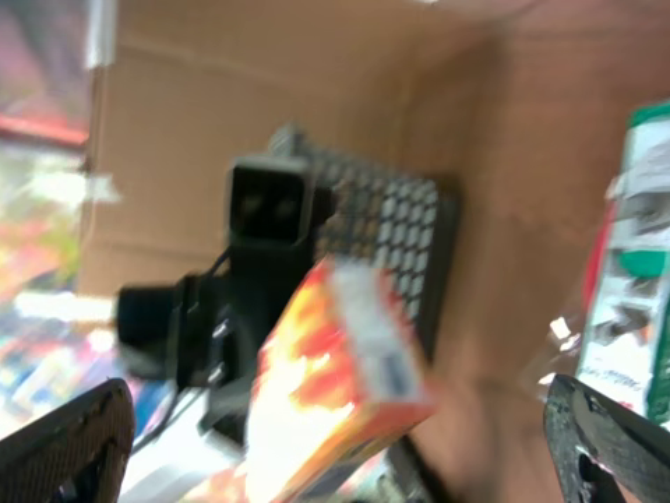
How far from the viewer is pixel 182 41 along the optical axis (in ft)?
2.740

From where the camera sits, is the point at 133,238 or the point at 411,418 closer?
the point at 411,418

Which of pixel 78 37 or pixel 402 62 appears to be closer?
pixel 78 37

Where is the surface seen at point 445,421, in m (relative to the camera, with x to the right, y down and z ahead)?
(0.158, 0.242, 0.646)

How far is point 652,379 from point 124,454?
37.1 cm

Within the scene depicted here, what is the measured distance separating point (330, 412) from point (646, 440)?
6.4 cm

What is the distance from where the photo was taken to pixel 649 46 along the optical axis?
1.380ft

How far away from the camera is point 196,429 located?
1.138ft

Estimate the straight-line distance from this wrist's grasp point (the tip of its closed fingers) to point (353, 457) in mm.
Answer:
29

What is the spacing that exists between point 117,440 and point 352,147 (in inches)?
36.14

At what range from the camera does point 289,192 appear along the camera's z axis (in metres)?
0.228

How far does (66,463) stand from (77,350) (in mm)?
1039

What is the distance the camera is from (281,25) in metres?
0.869

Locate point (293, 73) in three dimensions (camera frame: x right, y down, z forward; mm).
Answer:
(-82, -354, 897)

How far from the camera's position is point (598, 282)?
39.5 cm

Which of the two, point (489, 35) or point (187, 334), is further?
point (489, 35)

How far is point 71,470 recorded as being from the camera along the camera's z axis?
7.5 centimetres

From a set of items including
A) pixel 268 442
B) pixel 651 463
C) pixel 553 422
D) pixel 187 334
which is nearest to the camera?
pixel 651 463

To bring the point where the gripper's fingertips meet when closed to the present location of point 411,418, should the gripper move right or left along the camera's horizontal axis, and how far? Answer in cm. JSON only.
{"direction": "right", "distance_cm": 1.9}

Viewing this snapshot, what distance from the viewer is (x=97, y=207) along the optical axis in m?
0.886

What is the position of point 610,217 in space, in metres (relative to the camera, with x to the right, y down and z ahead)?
(0.242, -0.030, 0.397)

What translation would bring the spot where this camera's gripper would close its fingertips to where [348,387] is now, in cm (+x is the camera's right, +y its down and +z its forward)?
(0.4, -0.2, 1.2)

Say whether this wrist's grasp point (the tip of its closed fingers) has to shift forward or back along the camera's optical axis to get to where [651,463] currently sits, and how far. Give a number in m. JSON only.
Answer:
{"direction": "back", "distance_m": 0.031}

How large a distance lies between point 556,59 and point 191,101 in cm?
63.5

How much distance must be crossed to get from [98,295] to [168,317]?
0.743 m

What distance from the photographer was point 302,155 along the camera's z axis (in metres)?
0.599

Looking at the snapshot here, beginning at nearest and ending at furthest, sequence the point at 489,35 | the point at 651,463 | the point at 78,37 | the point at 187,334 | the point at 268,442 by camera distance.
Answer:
1. the point at 651,463
2. the point at 268,442
3. the point at 187,334
4. the point at 489,35
5. the point at 78,37
